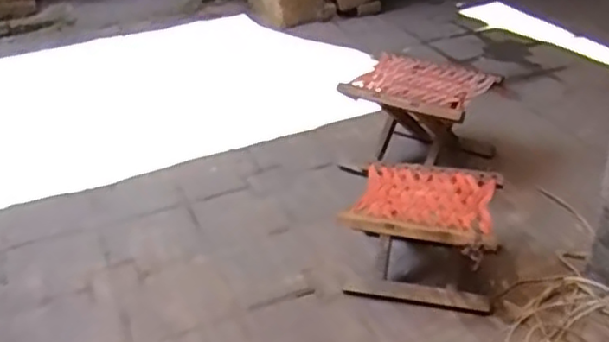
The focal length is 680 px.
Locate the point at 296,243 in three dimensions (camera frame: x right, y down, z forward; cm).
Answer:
(-1.8, 15.9, 149.7)

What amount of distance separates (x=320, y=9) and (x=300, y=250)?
5.129 ft

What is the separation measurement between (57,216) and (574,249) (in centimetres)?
117.0

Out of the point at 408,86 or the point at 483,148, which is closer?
the point at 408,86

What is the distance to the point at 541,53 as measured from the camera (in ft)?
7.706

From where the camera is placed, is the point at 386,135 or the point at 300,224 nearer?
the point at 300,224

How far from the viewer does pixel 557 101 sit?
7.001 ft

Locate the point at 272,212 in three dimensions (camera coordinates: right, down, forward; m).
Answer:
(-0.074, 0.098, 1.593)

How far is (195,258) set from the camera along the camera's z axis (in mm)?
1498

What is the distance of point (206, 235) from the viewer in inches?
61.47

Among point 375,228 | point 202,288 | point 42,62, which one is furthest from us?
point 42,62

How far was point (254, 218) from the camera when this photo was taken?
157.7 centimetres

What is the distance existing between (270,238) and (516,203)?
23.51 inches

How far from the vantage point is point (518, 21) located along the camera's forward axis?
270.6 centimetres

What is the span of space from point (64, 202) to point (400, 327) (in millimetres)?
900

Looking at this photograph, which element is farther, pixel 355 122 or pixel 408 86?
pixel 355 122

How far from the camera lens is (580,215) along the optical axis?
154.3 centimetres

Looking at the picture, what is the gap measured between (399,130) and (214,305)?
2.440ft

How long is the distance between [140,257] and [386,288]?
0.541m

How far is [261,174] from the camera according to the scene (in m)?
1.760

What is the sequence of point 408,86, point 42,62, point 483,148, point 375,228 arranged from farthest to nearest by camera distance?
point 42,62
point 483,148
point 408,86
point 375,228

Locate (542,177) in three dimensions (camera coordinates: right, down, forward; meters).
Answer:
(0.598, 0.016, 1.682)

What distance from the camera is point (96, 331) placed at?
134.9 centimetres
